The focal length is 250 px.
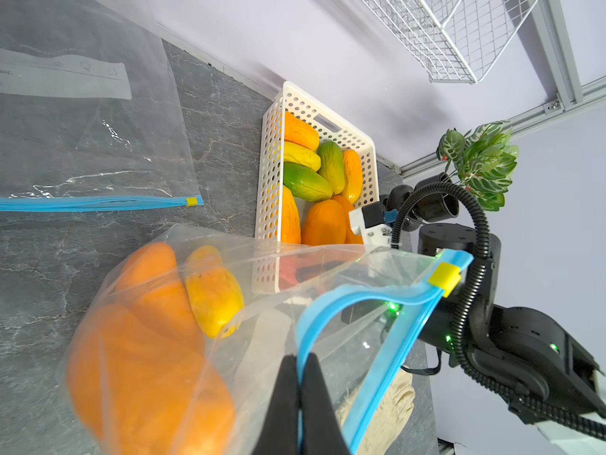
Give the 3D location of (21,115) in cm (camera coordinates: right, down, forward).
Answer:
(-29.8, -11.2, 25.6)

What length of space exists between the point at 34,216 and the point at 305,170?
350 millimetres

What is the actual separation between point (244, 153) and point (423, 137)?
0.531 meters

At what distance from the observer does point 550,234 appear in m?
0.596

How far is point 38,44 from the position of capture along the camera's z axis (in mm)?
278

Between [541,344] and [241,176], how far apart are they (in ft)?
1.307

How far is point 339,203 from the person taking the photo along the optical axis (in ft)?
1.627

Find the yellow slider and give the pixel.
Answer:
(445, 278)

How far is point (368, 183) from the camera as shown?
0.550 m

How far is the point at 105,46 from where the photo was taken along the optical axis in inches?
12.80

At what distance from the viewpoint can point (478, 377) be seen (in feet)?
0.738

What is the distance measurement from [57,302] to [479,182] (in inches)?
23.68

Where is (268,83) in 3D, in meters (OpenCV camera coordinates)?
(-0.070, -0.271, 0.509)

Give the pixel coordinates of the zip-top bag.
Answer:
(280, 271)

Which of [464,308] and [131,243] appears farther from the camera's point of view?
[131,243]

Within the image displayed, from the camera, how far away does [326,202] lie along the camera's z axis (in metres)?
0.459

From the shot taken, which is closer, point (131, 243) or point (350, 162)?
point (131, 243)

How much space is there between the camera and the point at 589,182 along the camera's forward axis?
564 millimetres

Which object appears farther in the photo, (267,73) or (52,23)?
(267,73)
